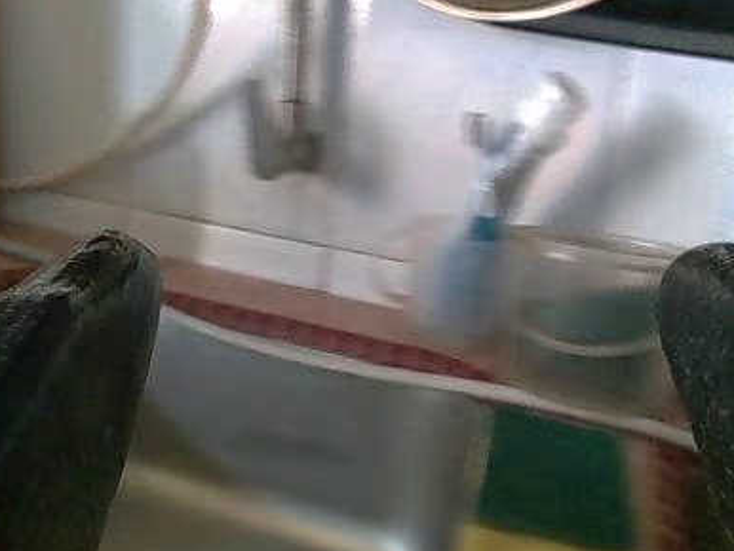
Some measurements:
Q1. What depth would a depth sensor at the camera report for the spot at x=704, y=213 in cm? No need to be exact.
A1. 49 cm

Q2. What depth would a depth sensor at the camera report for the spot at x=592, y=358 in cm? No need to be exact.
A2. 41 cm

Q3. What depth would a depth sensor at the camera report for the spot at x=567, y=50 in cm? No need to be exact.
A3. 49 cm

